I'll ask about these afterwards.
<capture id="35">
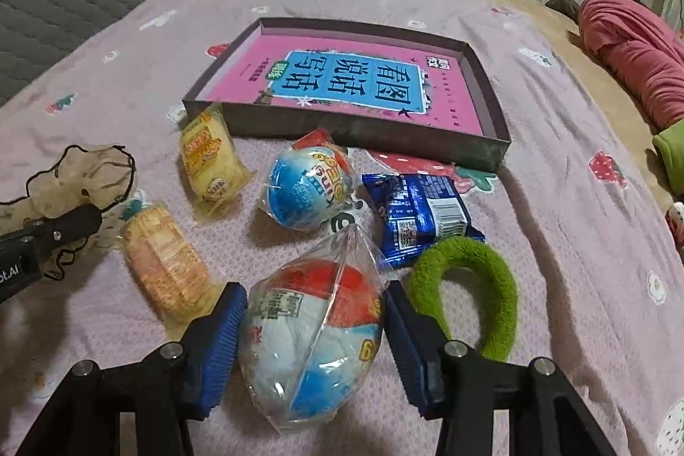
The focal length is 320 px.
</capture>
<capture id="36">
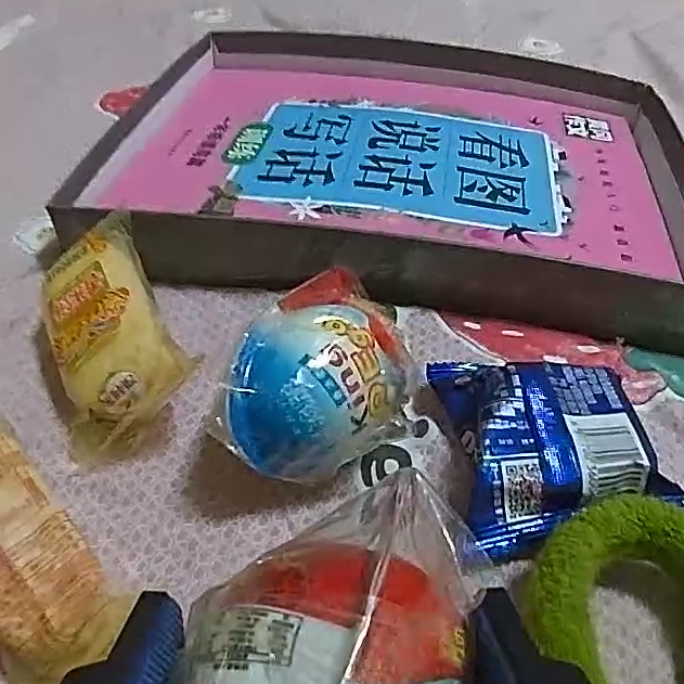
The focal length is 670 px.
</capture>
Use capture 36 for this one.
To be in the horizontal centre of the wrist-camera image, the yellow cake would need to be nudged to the right.
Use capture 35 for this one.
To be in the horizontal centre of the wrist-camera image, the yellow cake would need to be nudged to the right.
